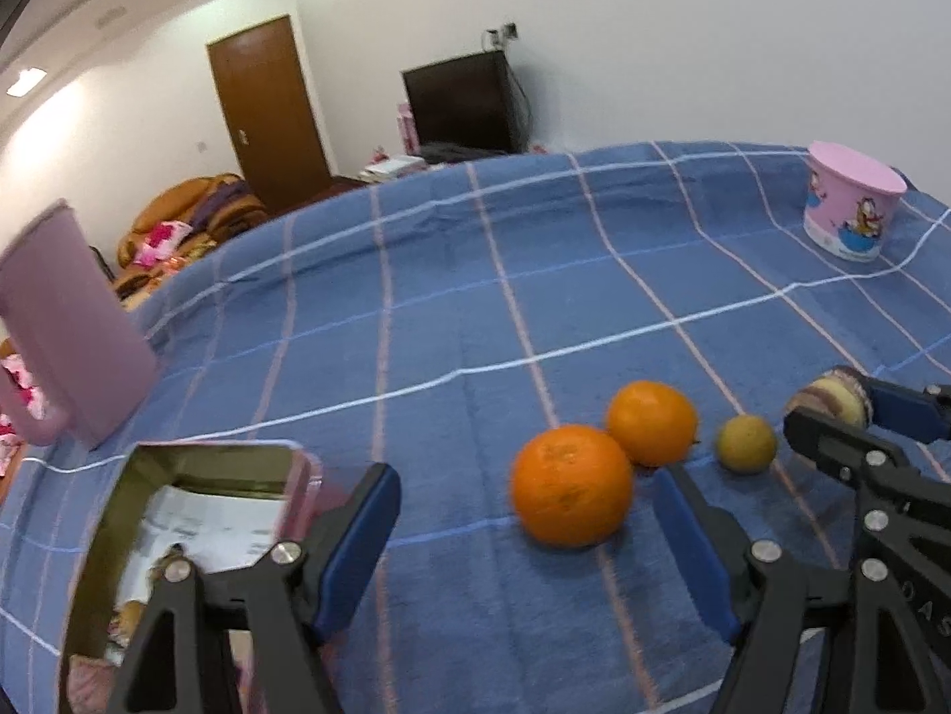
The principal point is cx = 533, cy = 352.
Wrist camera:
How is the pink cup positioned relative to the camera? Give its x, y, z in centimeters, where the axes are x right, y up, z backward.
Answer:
(26.8, 13.7, -23.0)
